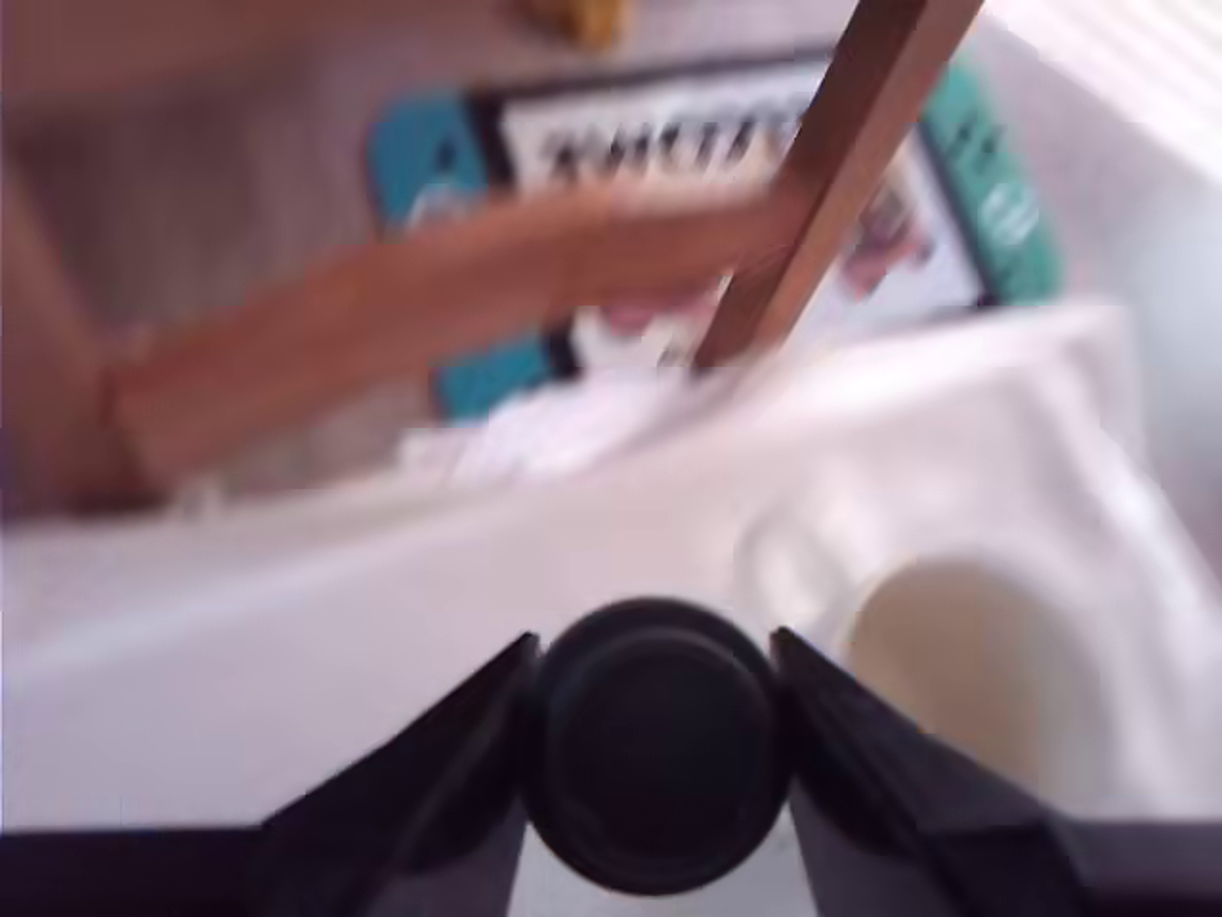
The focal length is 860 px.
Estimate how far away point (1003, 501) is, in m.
0.283
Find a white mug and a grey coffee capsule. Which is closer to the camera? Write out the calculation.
White mug: at (972, 671), depth ≈ 26.4 cm
Grey coffee capsule: at (657, 744), depth ≈ 10.5 cm
Depths: 10.5 < 26.4
Closer to the camera: grey coffee capsule
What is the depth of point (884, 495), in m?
0.275
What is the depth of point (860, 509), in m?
0.272
